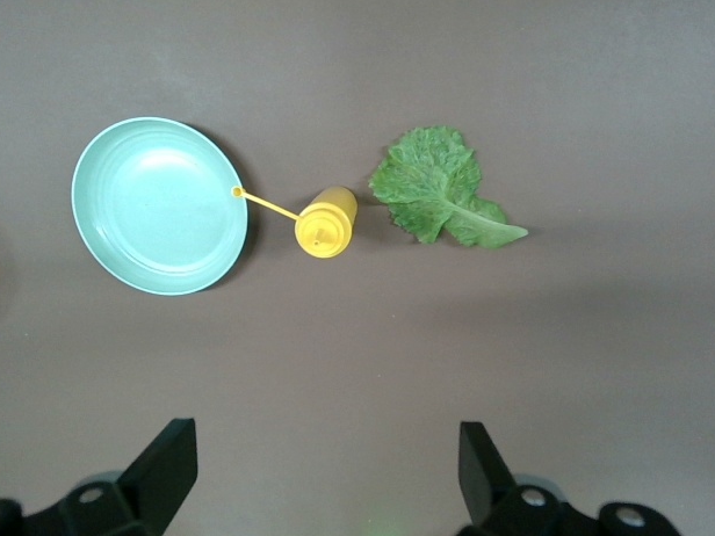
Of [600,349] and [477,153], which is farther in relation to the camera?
[600,349]

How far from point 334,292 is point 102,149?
0.994 ft

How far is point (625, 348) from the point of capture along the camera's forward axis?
1.771ft

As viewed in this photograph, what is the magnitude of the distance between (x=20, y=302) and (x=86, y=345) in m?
0.096

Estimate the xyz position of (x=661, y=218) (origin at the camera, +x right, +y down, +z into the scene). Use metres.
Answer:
(0.339, -0.055, 0.495)

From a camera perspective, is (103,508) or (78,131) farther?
(78,131)

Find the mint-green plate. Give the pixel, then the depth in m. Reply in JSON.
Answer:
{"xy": [160, 207], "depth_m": 0.519}

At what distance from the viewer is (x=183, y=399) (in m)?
0.594

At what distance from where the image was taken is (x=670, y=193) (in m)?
0.487

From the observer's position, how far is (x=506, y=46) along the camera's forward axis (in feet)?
1.497

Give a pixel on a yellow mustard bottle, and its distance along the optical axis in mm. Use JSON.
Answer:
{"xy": [327, 221], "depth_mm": 365}

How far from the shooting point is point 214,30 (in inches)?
18.40

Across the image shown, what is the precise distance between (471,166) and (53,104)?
0.468 meters

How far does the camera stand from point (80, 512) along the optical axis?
0.100 metres

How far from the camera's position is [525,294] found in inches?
20.79

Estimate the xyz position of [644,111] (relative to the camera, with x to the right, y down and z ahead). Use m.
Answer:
(0.302, -0.164, 0.465)

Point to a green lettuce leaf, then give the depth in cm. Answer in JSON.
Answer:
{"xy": [434, 186], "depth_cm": 47.9}

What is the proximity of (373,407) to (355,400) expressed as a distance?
25 mm

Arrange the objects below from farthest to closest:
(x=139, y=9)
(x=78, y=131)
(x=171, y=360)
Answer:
1. (x=171, y=360)
2. (x=78, y=131)
3. (x=139, y=9)

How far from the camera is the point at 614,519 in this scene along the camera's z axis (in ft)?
0.311
